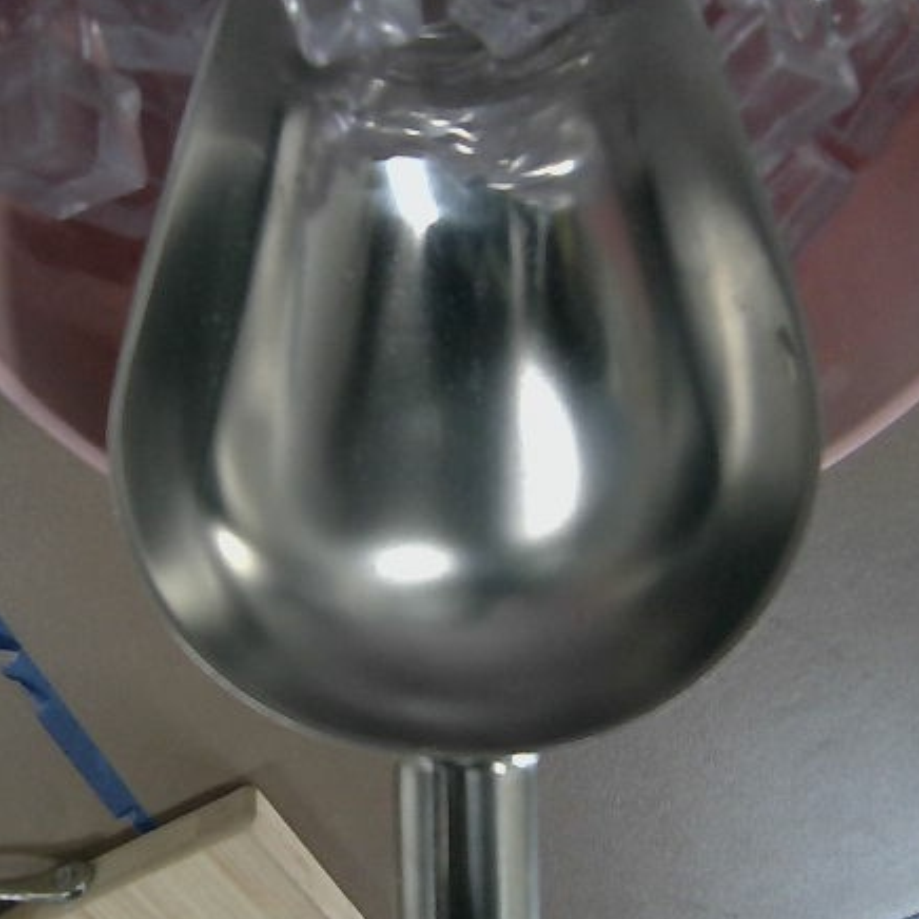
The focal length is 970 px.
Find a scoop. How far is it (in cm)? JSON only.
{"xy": [464, 433], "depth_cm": 12.2}
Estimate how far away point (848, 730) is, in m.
0.34
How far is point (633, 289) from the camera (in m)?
0.13
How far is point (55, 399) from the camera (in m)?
0.15
